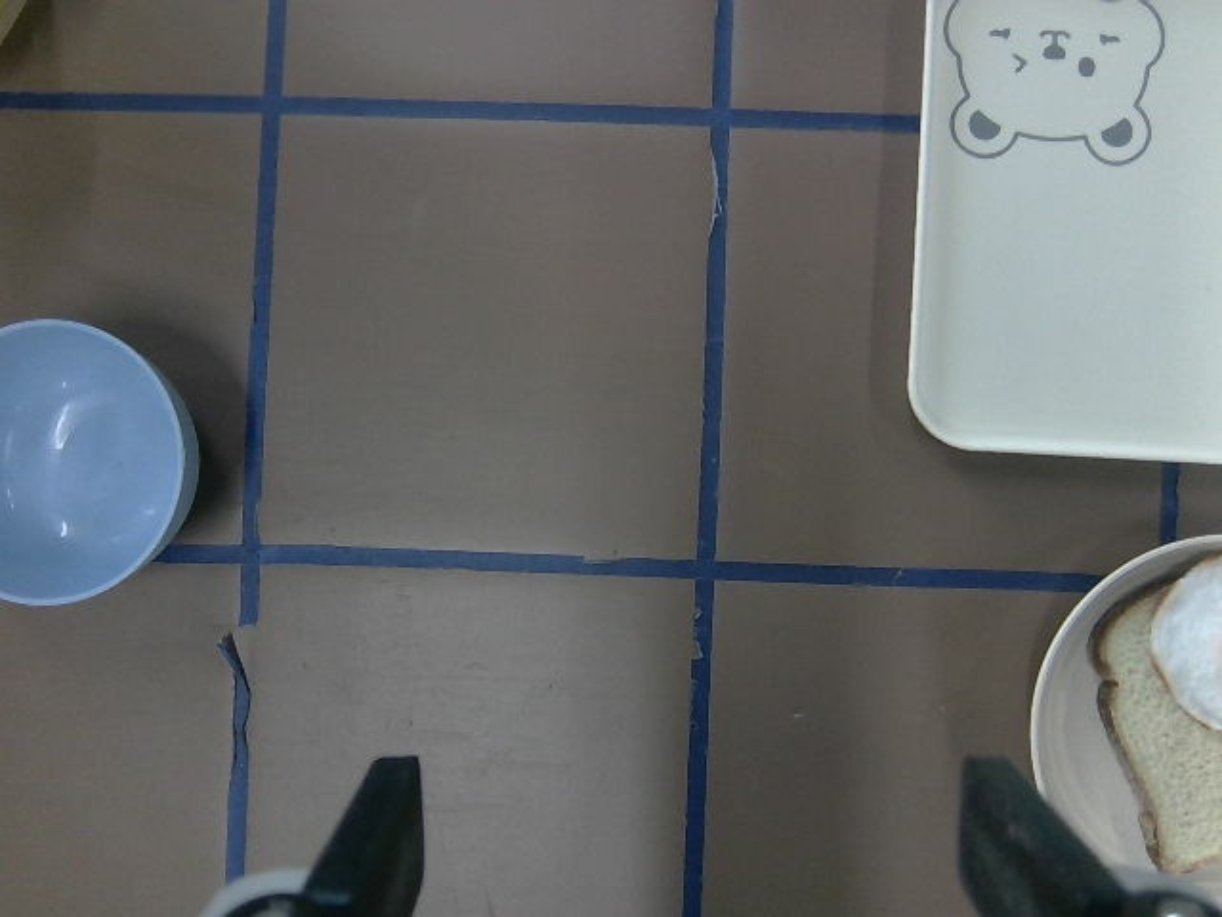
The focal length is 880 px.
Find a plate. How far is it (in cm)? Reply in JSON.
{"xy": [1079, 778], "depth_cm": 45.4}
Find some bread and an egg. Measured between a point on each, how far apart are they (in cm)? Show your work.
Bread: at (1169, 753), depth ≈ 44.2 cm
Egg: at (1186, 631), depth ≈ 43.7 cm
Offset across the image ≈ 6.3 cm
Depth offset = 44.2 − 43.7 = 0.5 cm
Distance = √(offset across the image² + depth offset²) = √(6.3² + 0.5²) = 6.3 cm
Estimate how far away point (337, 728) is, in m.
0.466
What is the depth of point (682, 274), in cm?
46.9
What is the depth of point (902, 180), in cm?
46.8
